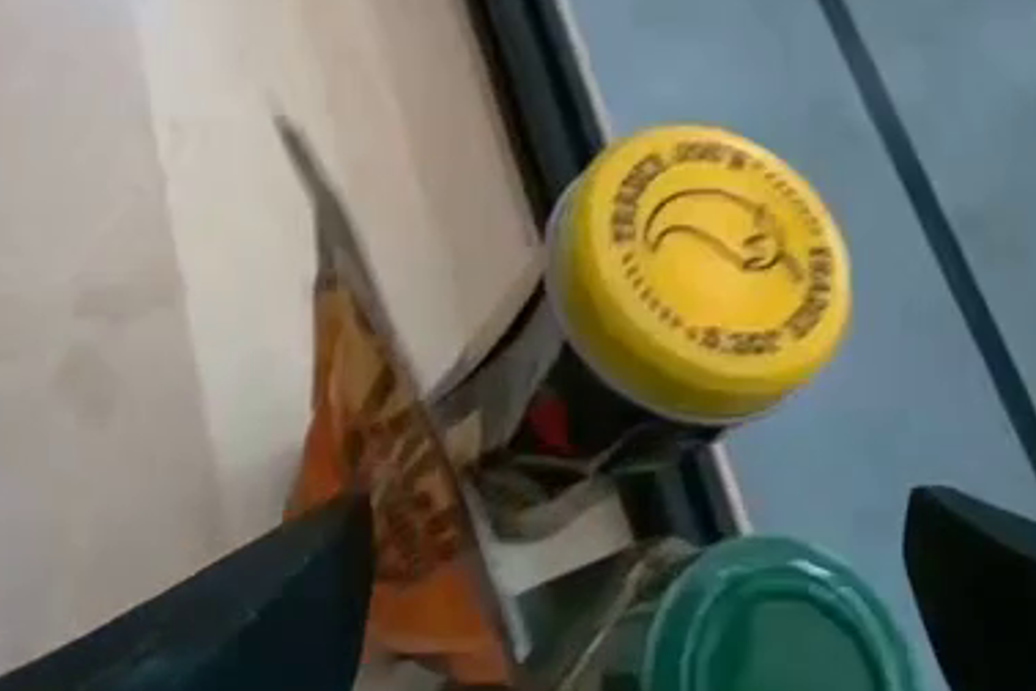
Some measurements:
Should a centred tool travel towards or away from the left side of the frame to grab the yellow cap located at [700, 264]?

away from

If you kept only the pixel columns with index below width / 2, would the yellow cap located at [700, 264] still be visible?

no

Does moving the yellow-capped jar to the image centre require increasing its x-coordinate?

no

